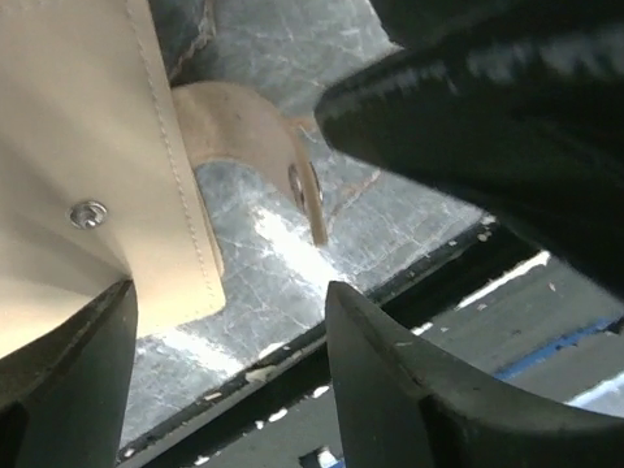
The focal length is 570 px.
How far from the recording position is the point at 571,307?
238mm

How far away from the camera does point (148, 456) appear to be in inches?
9.48

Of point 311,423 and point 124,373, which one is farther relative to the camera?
point 311,423

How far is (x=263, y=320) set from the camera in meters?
0.192

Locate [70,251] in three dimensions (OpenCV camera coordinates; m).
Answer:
(-0.057, 0.004, 0.127)

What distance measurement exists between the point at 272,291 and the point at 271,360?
0.047 meters

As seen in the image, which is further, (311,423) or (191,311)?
(311,423)

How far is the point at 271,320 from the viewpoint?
19.3cm

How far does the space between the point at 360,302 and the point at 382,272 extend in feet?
0.221

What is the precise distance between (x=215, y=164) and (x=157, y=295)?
0.125 ft

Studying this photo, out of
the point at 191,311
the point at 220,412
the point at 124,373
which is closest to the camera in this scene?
the point at 124,373

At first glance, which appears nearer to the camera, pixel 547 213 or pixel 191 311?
pixel 547 213

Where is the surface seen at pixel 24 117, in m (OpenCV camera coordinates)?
(-0.054, -0.022, 0.099)

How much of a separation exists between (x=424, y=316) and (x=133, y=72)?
6.04 inches

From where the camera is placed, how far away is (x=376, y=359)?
9.8 cm

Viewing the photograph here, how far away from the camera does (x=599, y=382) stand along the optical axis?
0.935 feet

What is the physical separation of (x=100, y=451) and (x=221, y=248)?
74 millimetres

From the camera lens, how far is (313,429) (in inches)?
9.80

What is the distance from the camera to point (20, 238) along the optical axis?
0.119 metres

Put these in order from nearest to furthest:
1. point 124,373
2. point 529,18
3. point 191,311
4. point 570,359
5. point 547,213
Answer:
point 529,18
point 547,213
point 124,373
point 191,311
point 570,359

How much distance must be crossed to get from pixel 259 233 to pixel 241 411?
105 millimetres

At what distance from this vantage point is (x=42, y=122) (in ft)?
0.332

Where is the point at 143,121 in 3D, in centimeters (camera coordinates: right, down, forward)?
(-3.4, -2.2, 10.8)
